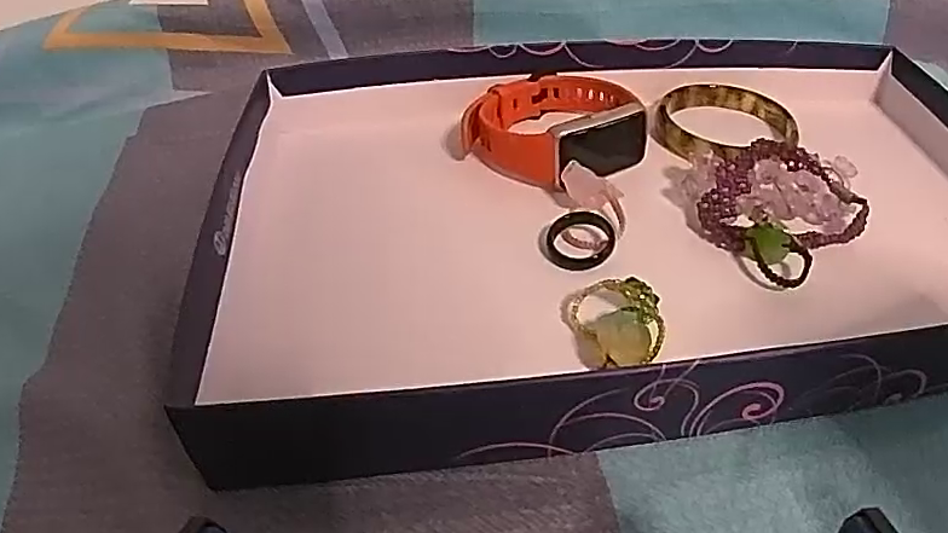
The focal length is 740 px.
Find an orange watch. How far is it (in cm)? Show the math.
Pixel: (610, 133)
Edges: (459, 137), (645, 128)
Span in pixels = sqrt((645 - 459)**2 + (137 - 128)**2) = 186 px
Physical span ~ 7.1 cm
Distance from the camera = focal length * physical span / span in pixels = 740 * 7.1 / 186 = 28.2 cm
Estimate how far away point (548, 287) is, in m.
0.231
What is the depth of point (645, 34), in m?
0.386
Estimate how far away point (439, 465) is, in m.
0.180
